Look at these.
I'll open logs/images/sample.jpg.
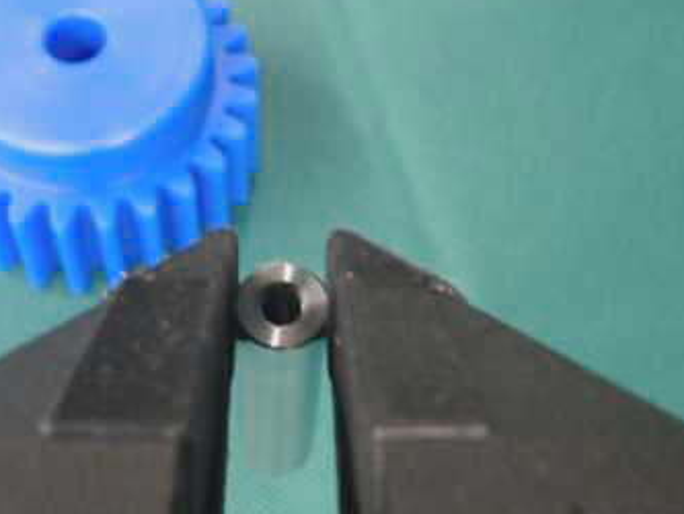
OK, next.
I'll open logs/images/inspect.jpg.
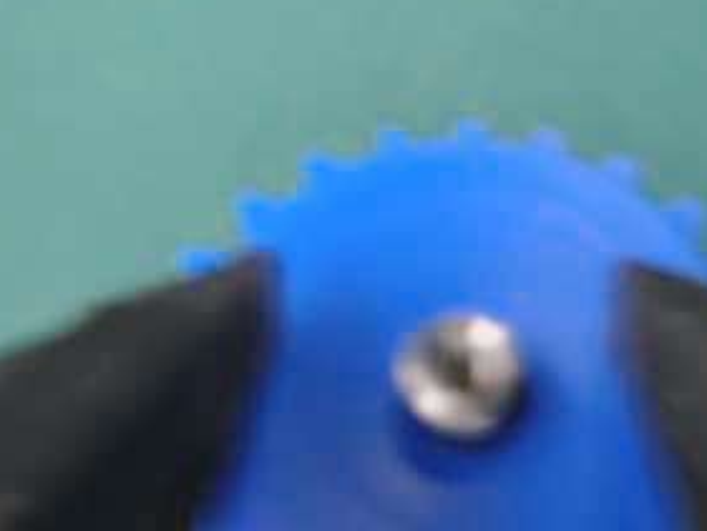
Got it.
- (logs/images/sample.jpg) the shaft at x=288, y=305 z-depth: 15 cm
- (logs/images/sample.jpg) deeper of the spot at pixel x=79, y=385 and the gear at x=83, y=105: The gear at x=83, y=105
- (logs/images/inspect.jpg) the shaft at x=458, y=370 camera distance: 16 cm
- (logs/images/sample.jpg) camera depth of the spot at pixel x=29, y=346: 11 cm
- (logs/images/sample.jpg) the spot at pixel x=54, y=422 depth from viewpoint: 10 cm
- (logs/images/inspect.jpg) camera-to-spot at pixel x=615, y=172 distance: 18 cm
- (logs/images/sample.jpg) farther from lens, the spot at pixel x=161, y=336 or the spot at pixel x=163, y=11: The spot at pixel x=163, y=11
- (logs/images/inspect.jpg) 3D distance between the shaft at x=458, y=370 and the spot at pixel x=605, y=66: 8 cm
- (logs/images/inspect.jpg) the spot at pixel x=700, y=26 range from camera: 24 cm
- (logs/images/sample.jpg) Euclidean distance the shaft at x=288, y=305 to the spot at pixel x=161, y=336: 4 cm
